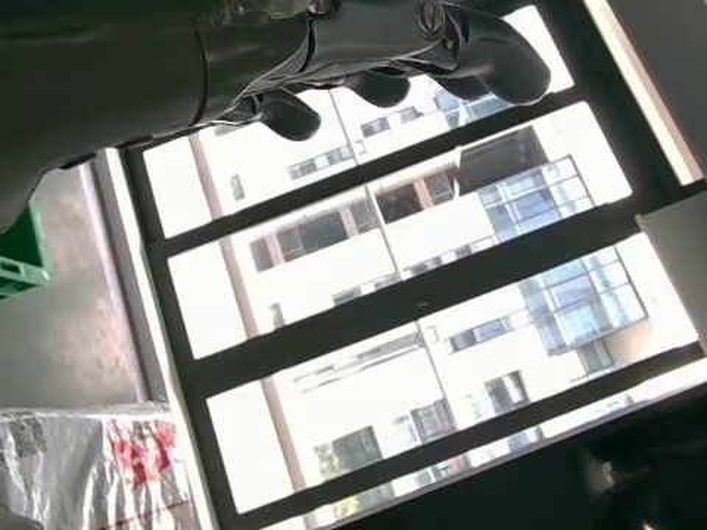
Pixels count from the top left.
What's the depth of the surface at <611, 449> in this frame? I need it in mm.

372 millimetres.

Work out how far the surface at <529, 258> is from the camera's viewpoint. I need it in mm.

2795 millimetres.

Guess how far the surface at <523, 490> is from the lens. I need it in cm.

37.6 centimetres.

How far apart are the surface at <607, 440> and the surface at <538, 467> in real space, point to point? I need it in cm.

4.4 centimetres.

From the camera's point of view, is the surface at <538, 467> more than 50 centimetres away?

Nope.

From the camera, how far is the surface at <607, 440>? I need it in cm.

37.4 centimetres.

